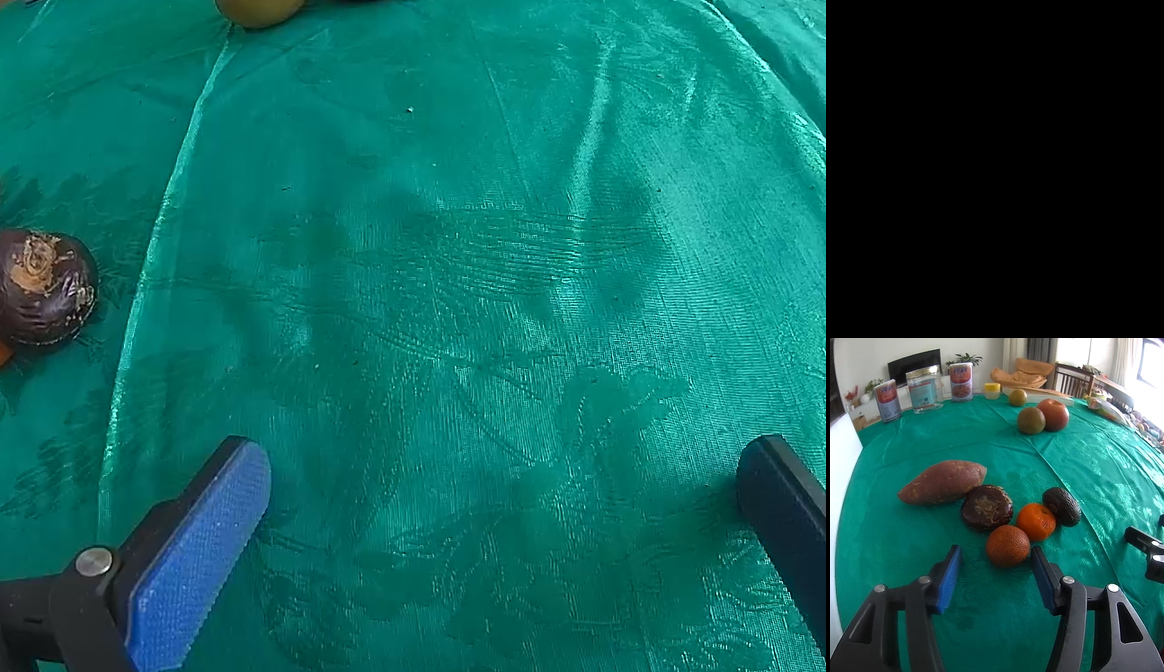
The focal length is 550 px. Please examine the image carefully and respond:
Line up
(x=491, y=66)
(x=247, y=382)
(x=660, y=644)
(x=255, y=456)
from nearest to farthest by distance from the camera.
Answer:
1. (x=660, y=644)
2. (x=255, y=456)
3. (x=247, y=382)
4. (x=491, y=66)

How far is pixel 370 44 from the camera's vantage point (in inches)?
8.21

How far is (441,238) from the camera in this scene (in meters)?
0.148

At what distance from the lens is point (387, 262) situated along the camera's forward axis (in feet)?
0.480

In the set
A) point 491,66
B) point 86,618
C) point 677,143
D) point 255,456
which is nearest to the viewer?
point 86,618

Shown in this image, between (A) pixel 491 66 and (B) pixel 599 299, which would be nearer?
(B) pixel 599 299

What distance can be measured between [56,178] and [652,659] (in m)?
0.260

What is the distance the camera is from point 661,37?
0.190m

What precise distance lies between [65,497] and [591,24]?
0.255 m

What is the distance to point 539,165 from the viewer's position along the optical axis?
15.8 centimetres

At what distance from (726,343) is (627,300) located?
2.8cm

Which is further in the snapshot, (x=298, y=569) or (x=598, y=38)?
(x=598, y=38)

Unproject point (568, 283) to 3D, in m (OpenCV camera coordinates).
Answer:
(0.039, -0.013, 0.135)

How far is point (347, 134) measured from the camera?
0.582ft

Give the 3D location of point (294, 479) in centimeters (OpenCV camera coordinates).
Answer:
(-2.7, 3.2, 11.9)

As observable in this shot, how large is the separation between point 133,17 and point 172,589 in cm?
33.9

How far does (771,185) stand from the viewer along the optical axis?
14.2 centimetres

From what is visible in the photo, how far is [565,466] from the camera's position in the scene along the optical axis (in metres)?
0.112

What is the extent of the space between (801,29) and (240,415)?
0.290m

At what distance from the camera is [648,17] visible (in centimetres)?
20.0

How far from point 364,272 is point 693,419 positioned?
0.090 meters

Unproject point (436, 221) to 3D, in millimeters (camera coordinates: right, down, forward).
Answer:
(6, -32, 152)
